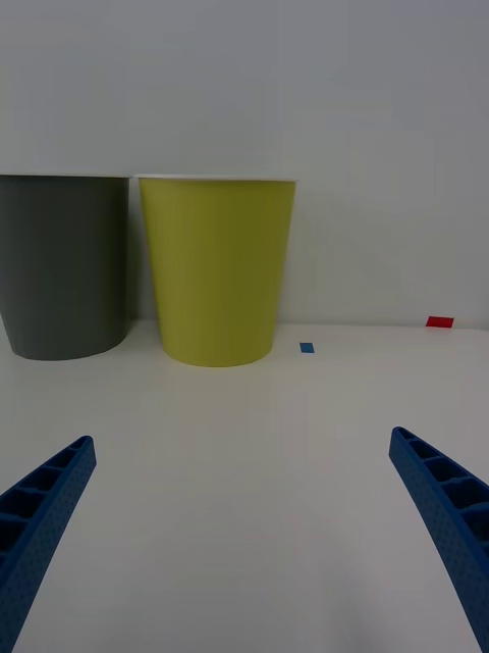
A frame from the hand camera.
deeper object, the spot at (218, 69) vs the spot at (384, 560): spot at (218, 69)
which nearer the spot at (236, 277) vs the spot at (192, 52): spot at (236, 277)
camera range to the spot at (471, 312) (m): 0.683
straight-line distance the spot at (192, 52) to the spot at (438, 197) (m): 0.414
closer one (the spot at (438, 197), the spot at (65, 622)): spot at (65, 622)
